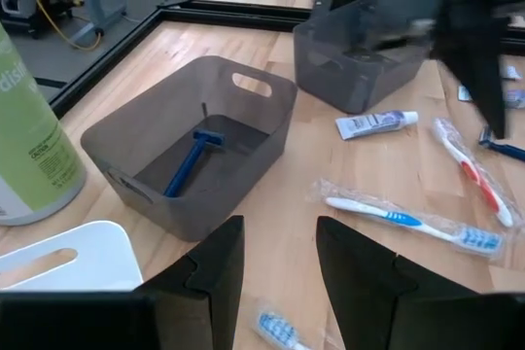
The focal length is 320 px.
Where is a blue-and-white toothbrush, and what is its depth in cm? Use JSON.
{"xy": [482, 242], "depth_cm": 28.6}
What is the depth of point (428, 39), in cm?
22.3
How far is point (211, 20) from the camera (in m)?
0.63
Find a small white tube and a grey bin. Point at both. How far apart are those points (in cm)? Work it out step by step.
Small white tube: at (360, 125), depth ≈ 40.3 cm
Grey bin: at (137, 144), depth ≈ 34.7 cm
Difference across the image ≈ 26.7 cm
Depth difference = 40.3 - 34.7 = 5.6 cm
Distance = √(difference across the image² + depth difference²) = √(26.7² + 5.6²) = 27.3 cm
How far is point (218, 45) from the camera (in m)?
0.57
